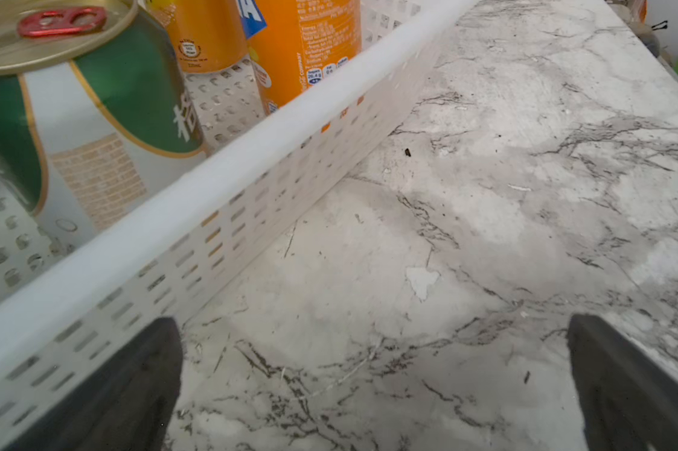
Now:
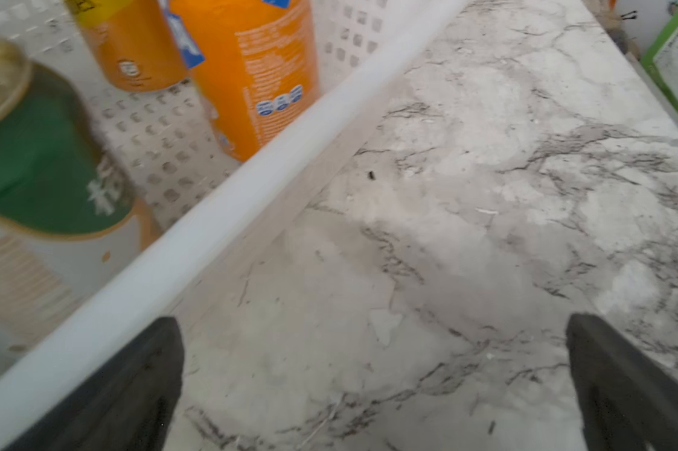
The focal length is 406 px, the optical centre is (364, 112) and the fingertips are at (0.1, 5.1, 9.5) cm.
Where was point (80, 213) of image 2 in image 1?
[166, 132]
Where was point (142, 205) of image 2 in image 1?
[207, 146]
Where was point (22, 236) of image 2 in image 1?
[124, 137]
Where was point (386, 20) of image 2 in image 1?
[424, 3]
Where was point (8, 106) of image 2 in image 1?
[120, 27]
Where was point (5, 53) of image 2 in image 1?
out of view
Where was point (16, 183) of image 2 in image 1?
[121, 96]
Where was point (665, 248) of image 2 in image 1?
out of view
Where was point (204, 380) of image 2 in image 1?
[252, 317]
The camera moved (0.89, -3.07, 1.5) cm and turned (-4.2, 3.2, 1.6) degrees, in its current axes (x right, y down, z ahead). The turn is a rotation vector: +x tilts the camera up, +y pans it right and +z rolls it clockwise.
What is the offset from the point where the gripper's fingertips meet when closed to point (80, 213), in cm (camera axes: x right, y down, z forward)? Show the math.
Same point in image 1: (166, 132)
Lens distortion: small
Corrected for the turn = (166, 132) rotated by (4.2, -3.2, -1.6) degrees = (138, 108)
Shift in y = 108 - 213 = -105 px
Pixels from centre = 108 - 112 = -4 px
Depth = (focal length * move down - pixels from centre * move ahead) / shift = (406 * (-3.07) - (-4) * 1.5) / (-105) = (-1246.42 - (-6)) / (-105) = -1240.42 / (-105) = 11.8 cm
Right of the camera ≈ -8.3 cm
Down from the camera ≈ 2.7 cm
Offset = (right, down, depth) - fingertips = (-8.3, 2.7, 11.8) - (0.1, 5.1, 9.5) = (-8.4, -2.4, 2.3) cm
Is that point where the fingertips would close? no
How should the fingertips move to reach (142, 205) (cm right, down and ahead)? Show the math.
Same point in image 1: (207, 146)
Lens distortion: small
Corrected for the turn = (207, 146) rotated by (4.2, -3.2, -1.6) degrees = (182, 121)
Shift in y = 121 - 205 = -84 px
Pixels from centre = 121 - 112 = 9 px
Depth = (focal length * move down - pixels from centre * move ahead) / shift = (406 * (-3.07) - 9 * 1.5) / (-84) = (-1246.42 - 13.5) / (-84) = -1259.92 / (-84) = 15.0 cm
Right of the camera ≈ -8.3 cm
Down from the camera ≈ 3.2 cm
Offset = (right, down, depth) - fingertips = (-8.3, 3.2, 15.0) - (0.1, 5.1, 9.5) = (-8.4, -1.9, 5.5) cm
Is that point where the fingertips would close? no
